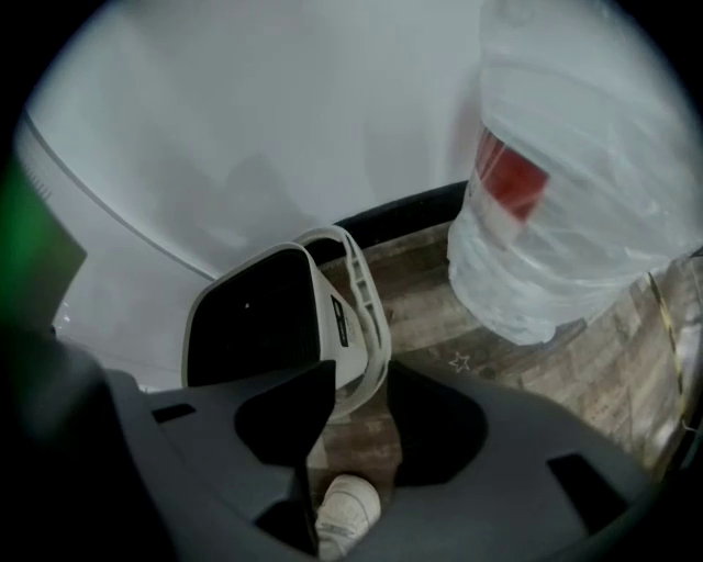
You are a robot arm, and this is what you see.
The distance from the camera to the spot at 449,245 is 25.4 centimeters.
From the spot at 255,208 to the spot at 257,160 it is 8.1 centimeters.
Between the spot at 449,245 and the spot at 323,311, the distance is 23.6 centimeters.
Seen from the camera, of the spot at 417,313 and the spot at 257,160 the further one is the spot at 417,313.
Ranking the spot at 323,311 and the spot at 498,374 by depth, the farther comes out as the spot at 498,374.
